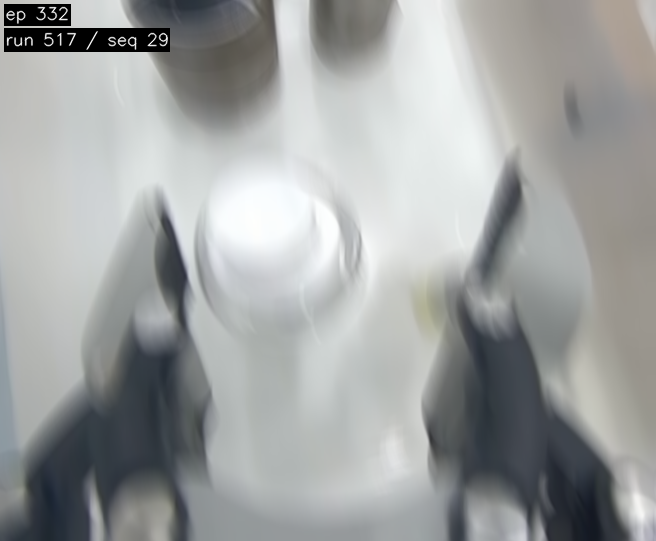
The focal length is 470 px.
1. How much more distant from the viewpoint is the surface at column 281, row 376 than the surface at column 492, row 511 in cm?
13.9
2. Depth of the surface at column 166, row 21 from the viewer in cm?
13.6
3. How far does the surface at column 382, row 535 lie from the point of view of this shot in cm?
6.2
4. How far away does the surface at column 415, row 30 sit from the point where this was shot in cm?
21.4
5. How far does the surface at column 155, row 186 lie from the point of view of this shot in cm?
20.3
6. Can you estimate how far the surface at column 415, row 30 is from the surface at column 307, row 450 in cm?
19.4
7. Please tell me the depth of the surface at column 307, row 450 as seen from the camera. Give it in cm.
19.8
